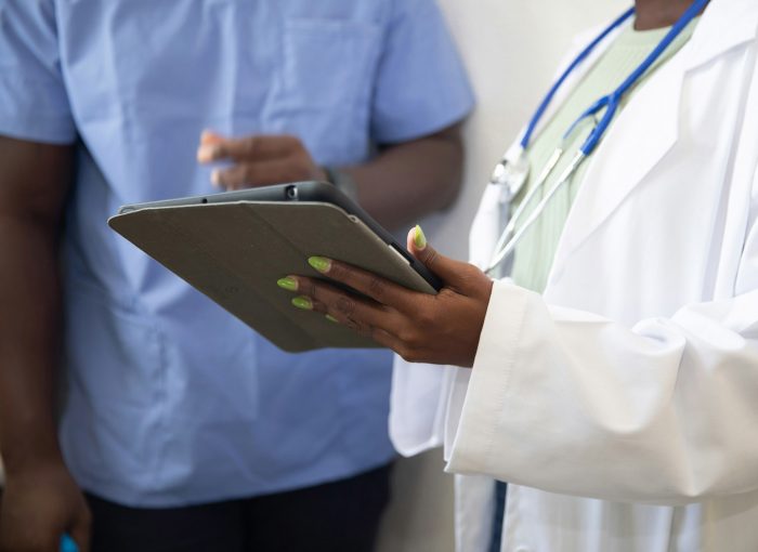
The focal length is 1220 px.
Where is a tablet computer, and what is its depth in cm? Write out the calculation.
Location: (271, 253)
Edge pixels: (108, 221), (440, 283)
Size in pixels = sqrt((440 - 108)**2 + (283 - 221)**2) = 338 px
Real size ~ 23.0 cm
Depth = focal length * real size / size in pixels = 1220 * 23.0 / 338 = 83.0 cm
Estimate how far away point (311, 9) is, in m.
1.205
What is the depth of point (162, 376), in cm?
118.9
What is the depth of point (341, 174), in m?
1.198
